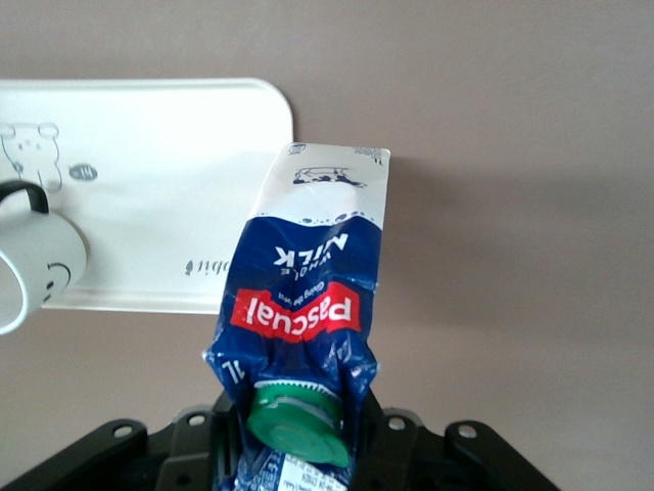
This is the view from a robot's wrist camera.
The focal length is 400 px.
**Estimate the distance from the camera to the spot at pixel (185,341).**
Close to 42.6 centimetres.

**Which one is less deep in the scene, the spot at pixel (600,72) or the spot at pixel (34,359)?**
The spot at pixel (600,72).

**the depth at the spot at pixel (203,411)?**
I'd estimate 12.1 centimetres.

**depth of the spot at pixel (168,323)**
Its depth is about 42.0 centimetres.

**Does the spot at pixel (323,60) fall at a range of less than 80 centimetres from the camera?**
yes

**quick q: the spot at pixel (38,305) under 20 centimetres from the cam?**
no

